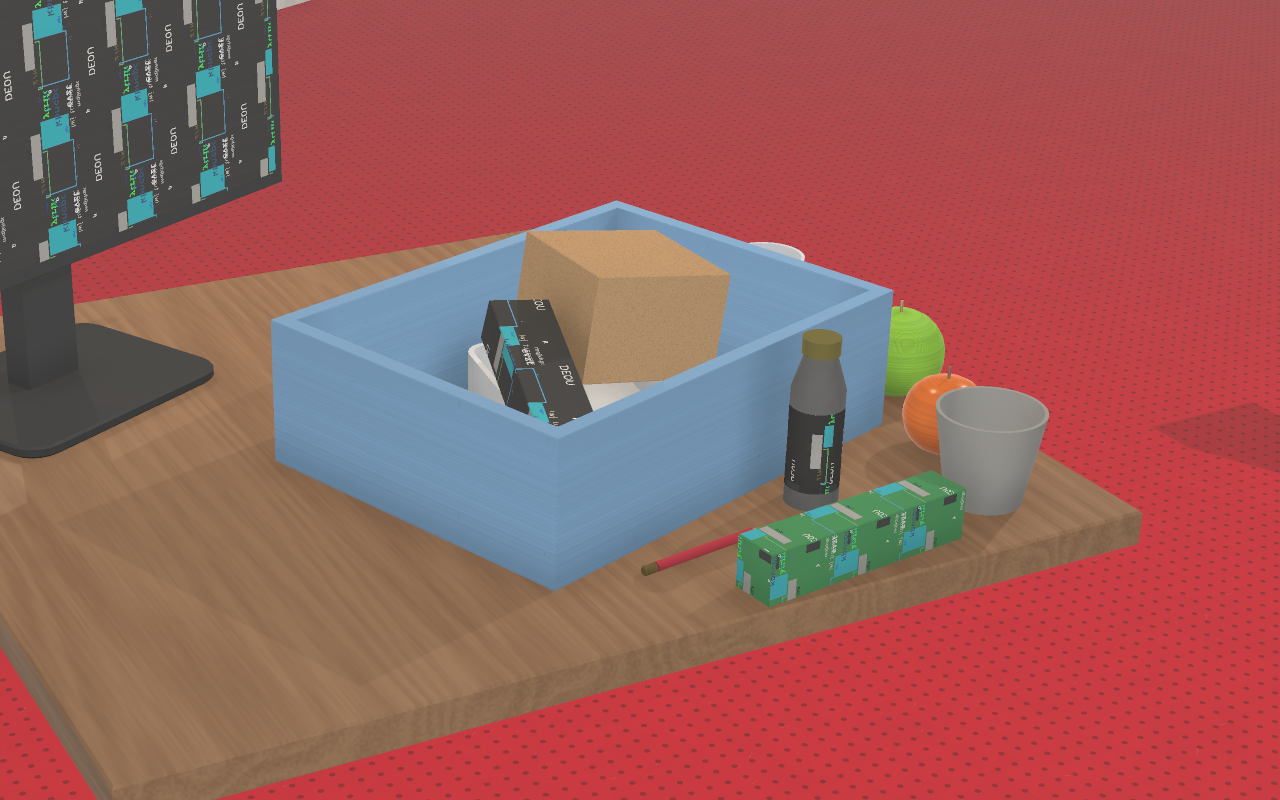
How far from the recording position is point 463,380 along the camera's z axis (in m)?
1.922

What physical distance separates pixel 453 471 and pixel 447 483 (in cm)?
1.3

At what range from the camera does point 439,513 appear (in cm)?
168.3

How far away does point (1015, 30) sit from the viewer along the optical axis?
549.9cm

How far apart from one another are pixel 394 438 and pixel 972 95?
3484 millimetres

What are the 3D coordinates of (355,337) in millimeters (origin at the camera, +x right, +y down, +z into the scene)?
(-225, -49, 1807)

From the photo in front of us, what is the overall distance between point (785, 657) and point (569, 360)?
3.621 feet

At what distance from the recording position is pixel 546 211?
420.2cm

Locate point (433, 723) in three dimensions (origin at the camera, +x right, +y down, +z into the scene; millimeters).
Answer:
(-135, 211, 1491)

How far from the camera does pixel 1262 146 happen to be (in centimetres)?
472.2

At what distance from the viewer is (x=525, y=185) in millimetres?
4331

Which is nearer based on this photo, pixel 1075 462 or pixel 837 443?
pixel 837 443

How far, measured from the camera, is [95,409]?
185.0 cm

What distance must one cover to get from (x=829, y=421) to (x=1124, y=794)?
99.0 cm

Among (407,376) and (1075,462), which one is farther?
(1075,462)

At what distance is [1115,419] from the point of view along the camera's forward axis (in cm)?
344.5

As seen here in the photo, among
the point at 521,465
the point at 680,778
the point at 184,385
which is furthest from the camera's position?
the point at 680,778
